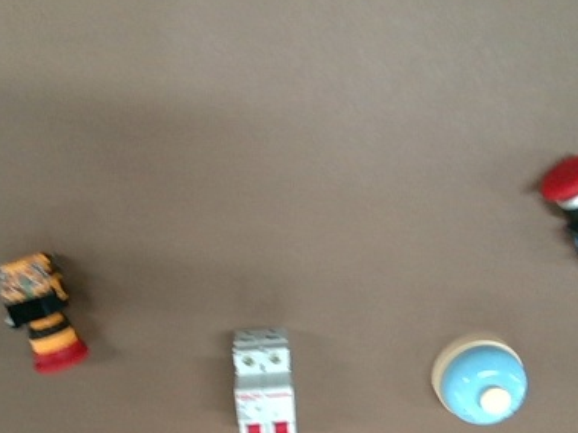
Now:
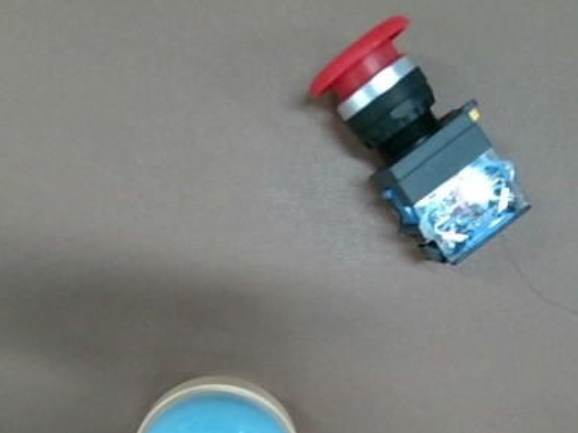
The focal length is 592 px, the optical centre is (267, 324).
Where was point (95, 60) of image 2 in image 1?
[417, 179]
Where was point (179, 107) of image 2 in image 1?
[462, 199]
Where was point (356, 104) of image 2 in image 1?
[575, 205]
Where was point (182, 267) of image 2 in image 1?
[461, 282]
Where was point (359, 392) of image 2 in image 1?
[551, 336]
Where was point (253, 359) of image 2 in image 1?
[497, 324]
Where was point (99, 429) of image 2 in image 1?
[414, 367]
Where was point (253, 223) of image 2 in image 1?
[500, 256]
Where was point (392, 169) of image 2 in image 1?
out of view
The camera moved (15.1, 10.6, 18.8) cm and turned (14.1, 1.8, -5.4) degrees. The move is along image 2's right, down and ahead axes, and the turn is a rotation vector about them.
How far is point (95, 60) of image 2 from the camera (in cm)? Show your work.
In image 1: (417, 179)
Lens distortion: small
Corrected for the turn = (417, 179) rotated by (-14.1, -1.8, 5.4) degrees = (399, 341)
Shift in x = 399 − 95 = 304 px
Pixels from centre = 399 − 267 = 132 px
Depth = (focal length × move right − pixels from centre × move ahead) ÷ shift = (592 × 15.1 − 132 × 18.8) ÷ 304 = (8939.2 − 2481.6) ÷ 304 = 6457.6 ÷ 304 = 21.2 cm
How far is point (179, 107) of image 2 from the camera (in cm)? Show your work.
In image 1: (462, 199)
Lens distortion: small
Corrected for the turn = (462, 199) rotated by (-14.1, -1.8, 5.4) degrees = (442, 364)
Shift in x = 442 − 179 = 263 px
Pixels from centre = 442 − 267 = 175 px
Depth = (focal length × move right − pixels from centre × move ahead) ÷ shift = (592 × 15.1 − 175 × 18.8) ÷ 263 = (8939.2 − 3290) ÷ 263 = 5649.2 ÷ 263 = 21.5 cm
